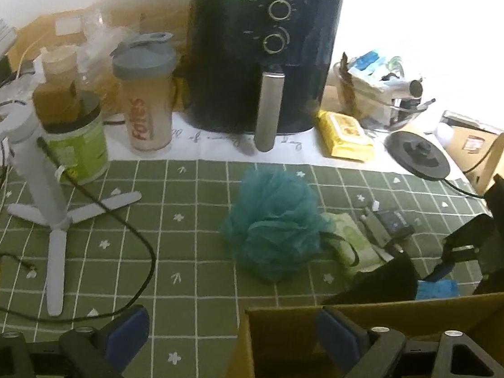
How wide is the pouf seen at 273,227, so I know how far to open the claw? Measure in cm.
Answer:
My estimate is 11.5 cm.
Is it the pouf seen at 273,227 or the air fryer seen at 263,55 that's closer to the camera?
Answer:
I'd say the pouf.
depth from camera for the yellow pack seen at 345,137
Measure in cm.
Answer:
Looks like 56.1 cm.
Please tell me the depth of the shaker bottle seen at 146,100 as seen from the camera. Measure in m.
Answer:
The camera is 0.442 m from the shaker bottle seen at 146,100.
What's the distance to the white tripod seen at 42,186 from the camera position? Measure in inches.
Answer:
Somewhere near 13.0 in.
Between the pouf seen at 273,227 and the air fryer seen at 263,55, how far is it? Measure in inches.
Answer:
Looks like 10.8 in.
